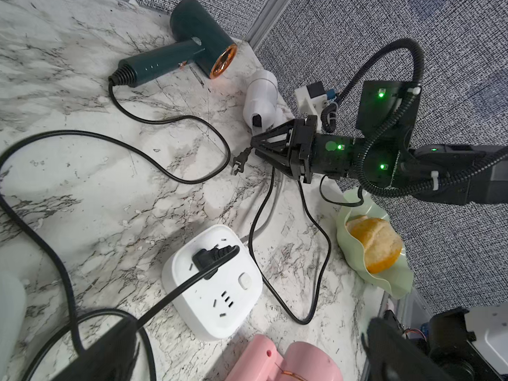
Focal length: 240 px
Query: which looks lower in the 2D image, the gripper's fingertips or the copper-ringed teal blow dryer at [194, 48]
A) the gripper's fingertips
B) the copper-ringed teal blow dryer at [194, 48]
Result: A
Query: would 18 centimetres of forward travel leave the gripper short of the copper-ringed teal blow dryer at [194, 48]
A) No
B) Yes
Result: B
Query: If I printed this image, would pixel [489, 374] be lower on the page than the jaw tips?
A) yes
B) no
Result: A
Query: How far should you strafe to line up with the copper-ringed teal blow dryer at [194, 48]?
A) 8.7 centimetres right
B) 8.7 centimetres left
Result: B
